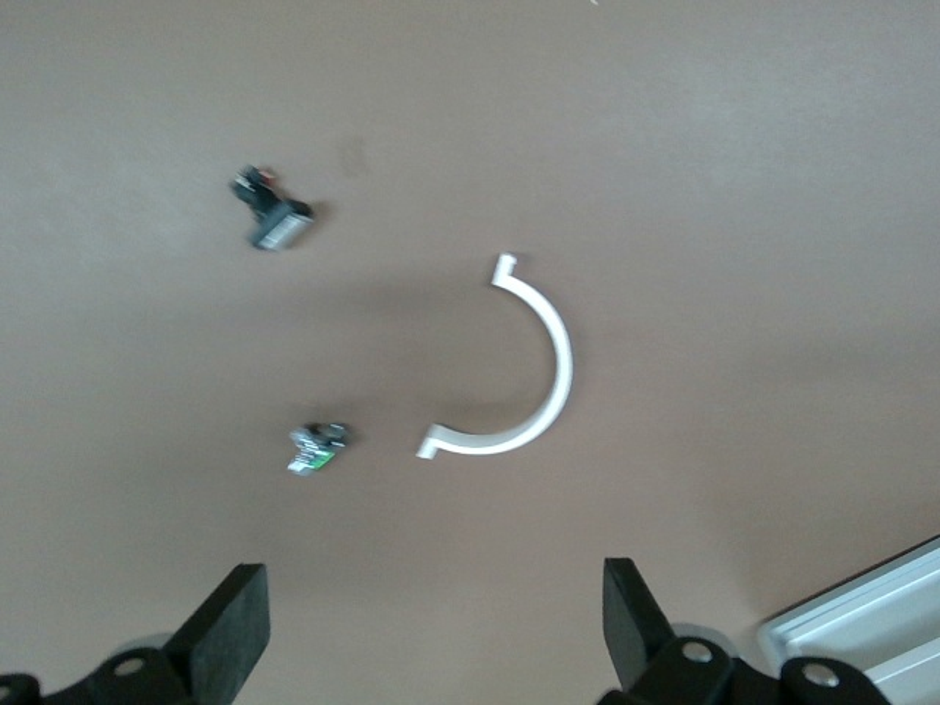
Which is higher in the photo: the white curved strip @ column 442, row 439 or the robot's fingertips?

the white curved strip @ column 442, row 439

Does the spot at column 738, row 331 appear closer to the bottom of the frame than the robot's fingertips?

no

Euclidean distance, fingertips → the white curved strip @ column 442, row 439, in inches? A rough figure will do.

14 in

